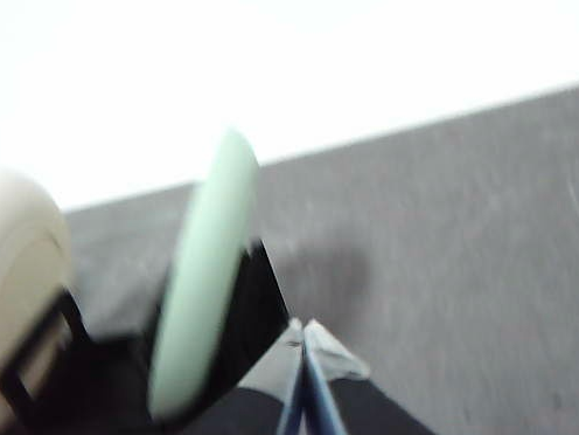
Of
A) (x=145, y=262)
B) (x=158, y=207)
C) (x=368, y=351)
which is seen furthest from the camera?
(x=158, y=207)

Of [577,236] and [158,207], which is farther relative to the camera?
[158,207]

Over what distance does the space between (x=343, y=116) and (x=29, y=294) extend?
0.521 meters

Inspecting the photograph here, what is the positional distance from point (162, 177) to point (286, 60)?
272 millimetres

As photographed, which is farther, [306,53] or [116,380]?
[306,53]

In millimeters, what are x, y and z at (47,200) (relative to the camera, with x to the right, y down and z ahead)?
(-187, -13, 415)

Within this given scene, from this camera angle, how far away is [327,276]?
0.490m

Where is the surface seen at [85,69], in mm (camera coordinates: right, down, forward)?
(-295, -214, 784)

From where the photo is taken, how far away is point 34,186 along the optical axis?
402mm

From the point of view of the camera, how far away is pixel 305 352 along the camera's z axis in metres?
0.111

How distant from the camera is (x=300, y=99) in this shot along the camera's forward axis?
2.568ft

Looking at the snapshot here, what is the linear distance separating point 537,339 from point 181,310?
23.8 centimetres

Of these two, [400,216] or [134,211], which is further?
[134,211]

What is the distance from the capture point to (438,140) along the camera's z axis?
0.703 meters

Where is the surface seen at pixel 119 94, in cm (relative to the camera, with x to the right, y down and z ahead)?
(-25.1, -18.2, 79.8)

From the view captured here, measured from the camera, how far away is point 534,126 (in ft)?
2.157

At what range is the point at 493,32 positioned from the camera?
0.720 meters

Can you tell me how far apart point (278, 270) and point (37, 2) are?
52.8cm

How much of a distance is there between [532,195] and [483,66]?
0.972 feet

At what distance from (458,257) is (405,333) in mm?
104

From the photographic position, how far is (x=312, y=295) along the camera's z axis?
472mm

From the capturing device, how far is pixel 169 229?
0.692 metres

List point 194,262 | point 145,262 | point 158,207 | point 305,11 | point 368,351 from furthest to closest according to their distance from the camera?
point 158,207
point 305,11
point 145,262
point 368,351
point 194,262
